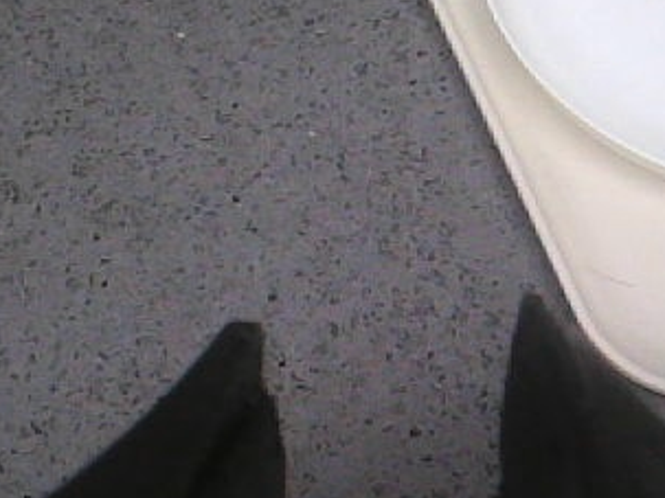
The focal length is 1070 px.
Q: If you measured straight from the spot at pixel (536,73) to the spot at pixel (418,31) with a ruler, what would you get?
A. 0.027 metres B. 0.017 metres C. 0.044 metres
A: C
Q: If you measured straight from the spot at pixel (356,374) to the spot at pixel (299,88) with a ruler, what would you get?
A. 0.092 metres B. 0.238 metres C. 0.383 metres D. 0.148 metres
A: A
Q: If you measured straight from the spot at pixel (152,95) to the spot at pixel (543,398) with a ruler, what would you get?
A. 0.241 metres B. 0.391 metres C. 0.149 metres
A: A
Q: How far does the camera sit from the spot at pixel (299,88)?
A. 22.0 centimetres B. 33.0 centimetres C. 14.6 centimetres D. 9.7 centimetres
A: B
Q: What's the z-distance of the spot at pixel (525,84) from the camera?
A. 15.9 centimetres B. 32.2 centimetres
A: B
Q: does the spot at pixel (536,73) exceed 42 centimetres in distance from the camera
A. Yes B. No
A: B
